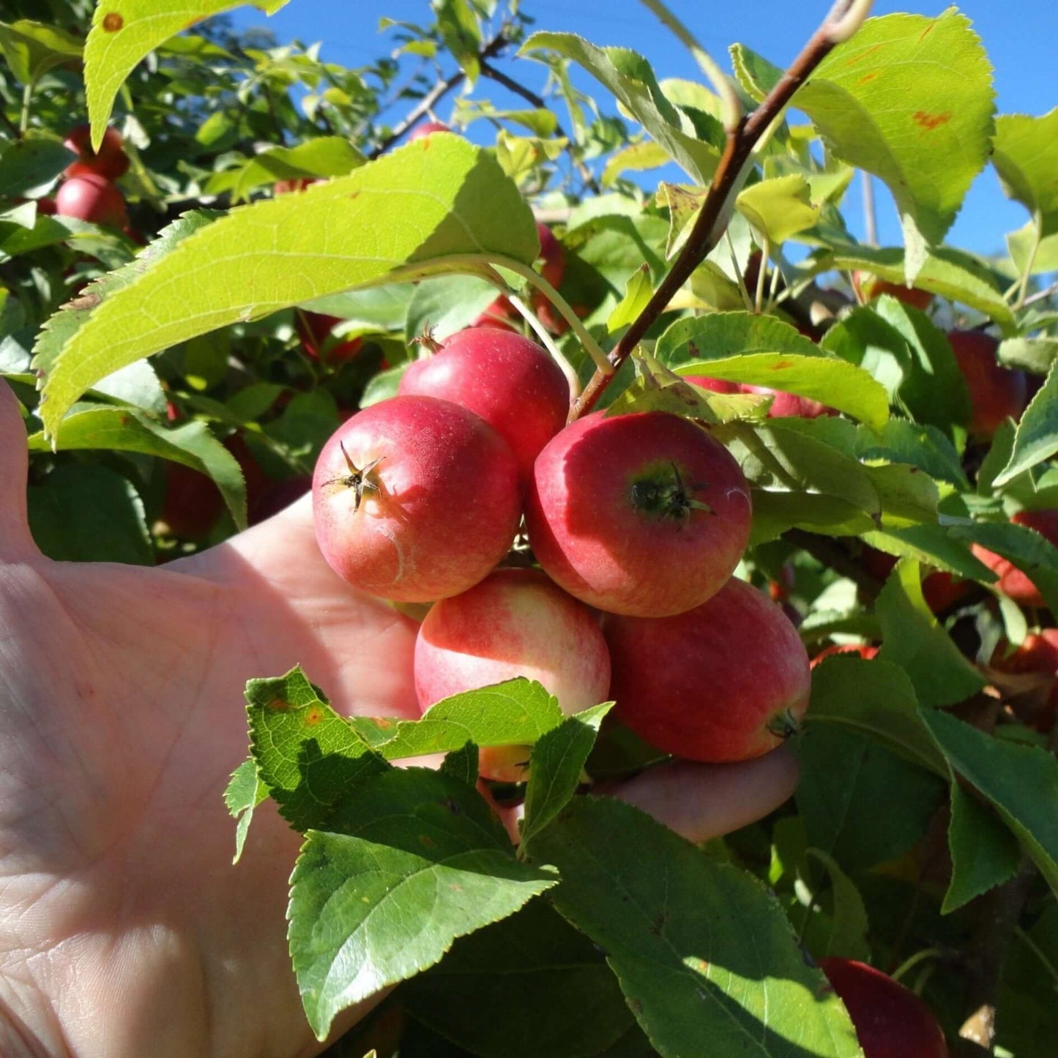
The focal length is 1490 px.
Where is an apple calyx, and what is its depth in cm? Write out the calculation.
Position in the image: (668, 497)
Edge pixels: (632, 489), (712, 509)
Size in the image = sqrt((712 - 632)^2 + (509 - 489)^2) = 82 px
Actual size ≈ 1.6 cm
Depth = focal length * actual size / size in the image = 1490 * 1.6 / 82 = 29.1 cm
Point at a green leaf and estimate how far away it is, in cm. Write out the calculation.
Position in the image: (308, 256)
Edge pixels: (42, 366), (507, 180)
Size in the image = sqrt((507 - 42)^2 + (366 - 180)^2) = 501 px
Actual size ≈ 8.3 cm
Depth = focal length * actual size / size in the image = 1490 * 8.3 / 501 = 24.7 cm
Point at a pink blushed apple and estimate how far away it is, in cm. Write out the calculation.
Position in the image: (638, 513)
Edge pixels: (528, 490), (748, 534)
Size in the image = sqrt((748 - 528)^2 + (534 - 490)^2) = 224 px
Actual size ≈ 4.2 cm
Depth = focal length * actual size / size in the image = 1490 * 4.2 / 224 = 27.9 cm
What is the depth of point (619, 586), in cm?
28.4
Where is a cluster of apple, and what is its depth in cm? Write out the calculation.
Position in the image: (584, 539)
Edge pixels: (356, 416), (800, 712)
Size in the image = sqrt((800 - 356)^2 + (712 - 416)^2) = 534 px
Actual size ≈ 10.4 cm
Depth = focal length * actual size / size in the image = 1490 * 10.4 / 534 = 29.0 cm
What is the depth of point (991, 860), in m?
0.30
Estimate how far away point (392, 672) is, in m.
0.35
